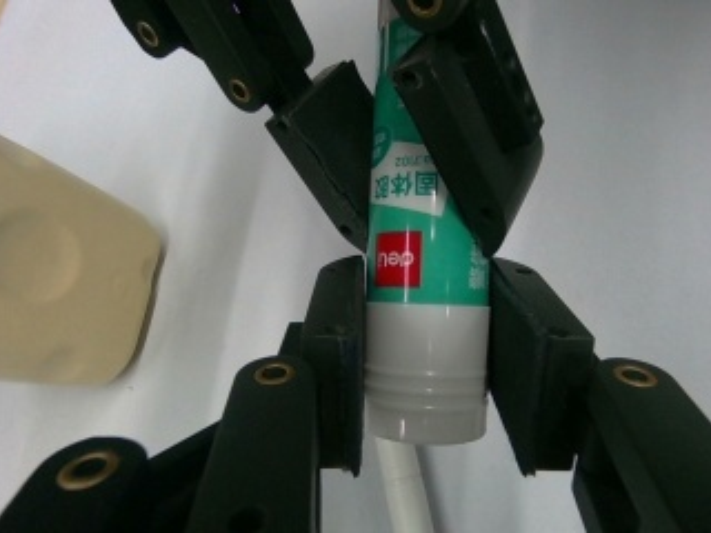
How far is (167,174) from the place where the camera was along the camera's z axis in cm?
26.0

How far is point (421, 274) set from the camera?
0.267 feet

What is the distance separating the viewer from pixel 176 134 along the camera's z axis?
10.50 inches

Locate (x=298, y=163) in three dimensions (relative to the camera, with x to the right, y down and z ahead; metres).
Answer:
(-0.013, -0.023, 0.110)

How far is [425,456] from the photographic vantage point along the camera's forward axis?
0.168 metres

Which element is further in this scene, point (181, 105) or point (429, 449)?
point (181, 105)

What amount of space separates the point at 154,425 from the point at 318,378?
0.172 meters

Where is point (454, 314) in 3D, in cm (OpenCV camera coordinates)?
(1.7, 0.8, 8.1)

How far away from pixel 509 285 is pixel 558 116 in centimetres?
13.3

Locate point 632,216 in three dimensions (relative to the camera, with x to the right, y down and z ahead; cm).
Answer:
(9.8, -1.8, 16.5)

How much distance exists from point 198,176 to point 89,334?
0.095 meters

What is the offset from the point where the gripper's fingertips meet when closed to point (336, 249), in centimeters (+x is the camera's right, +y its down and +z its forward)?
(-2.4, -1.5, 9.5)

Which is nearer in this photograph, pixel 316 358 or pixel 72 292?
pixel 316 358

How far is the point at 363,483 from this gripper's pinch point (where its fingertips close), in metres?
0.094

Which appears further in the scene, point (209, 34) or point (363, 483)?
point (363, 483)

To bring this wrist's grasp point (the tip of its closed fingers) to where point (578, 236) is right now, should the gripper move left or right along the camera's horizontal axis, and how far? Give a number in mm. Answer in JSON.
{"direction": "right", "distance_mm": 65}

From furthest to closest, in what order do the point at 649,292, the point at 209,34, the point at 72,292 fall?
the point at 72,292 > the point at 649,292 > the point at 209,34

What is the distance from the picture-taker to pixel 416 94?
0.068 m

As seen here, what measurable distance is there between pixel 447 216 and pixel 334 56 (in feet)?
0.617

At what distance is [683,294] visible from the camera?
0.499ft

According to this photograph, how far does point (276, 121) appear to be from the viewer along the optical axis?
0.337 ft

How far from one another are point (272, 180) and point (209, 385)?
0.318 ft

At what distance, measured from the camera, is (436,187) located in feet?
0.269

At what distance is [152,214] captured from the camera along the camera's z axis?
0.837ft

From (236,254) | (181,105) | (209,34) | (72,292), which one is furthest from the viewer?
(181,105)

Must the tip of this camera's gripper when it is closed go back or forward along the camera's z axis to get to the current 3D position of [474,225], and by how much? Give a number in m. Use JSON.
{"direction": "back", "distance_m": 0.031}

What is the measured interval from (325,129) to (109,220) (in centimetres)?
13.9
